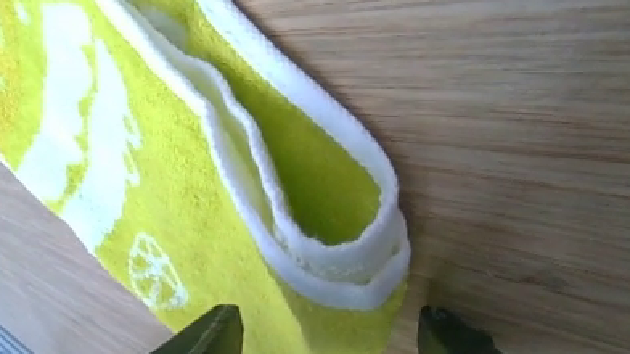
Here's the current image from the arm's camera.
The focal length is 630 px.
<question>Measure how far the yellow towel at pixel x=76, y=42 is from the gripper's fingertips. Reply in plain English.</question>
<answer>Distance from the fingertips to the yellow towel at pixel x=76, y=42: 0.106 m.</answer>
